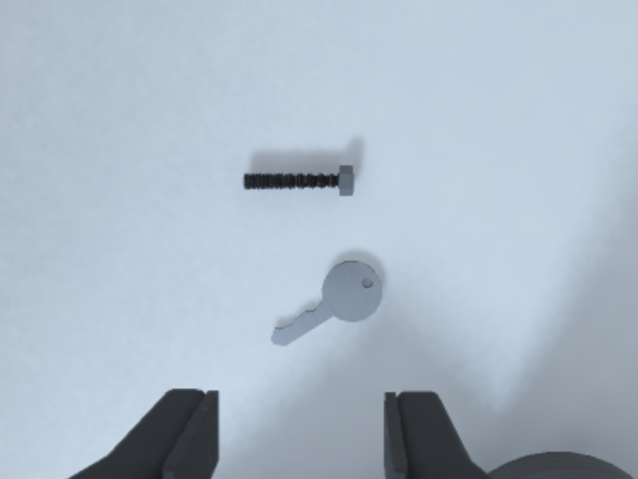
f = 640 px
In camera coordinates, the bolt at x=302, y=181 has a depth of 21.9 cm.
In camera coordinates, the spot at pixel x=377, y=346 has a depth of 23.4 cm.
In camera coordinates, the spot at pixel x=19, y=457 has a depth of 24.5 cm.
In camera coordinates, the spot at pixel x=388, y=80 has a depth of 22.0 cm.
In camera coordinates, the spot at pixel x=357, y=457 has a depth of 24.1 cm.
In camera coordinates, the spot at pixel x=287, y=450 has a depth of 24.1 cm.
